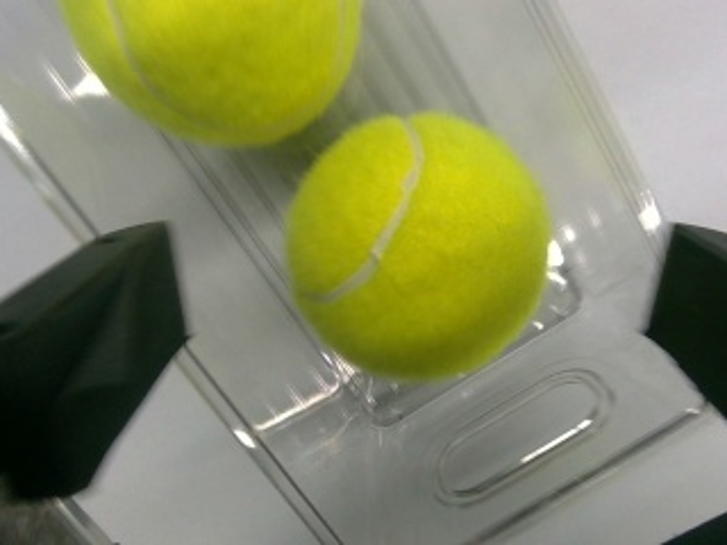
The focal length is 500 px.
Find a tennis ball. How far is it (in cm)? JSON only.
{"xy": [230, 69], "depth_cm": 10.0}
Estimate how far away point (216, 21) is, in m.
0.093
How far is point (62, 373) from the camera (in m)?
0.062
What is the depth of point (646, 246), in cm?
18.2
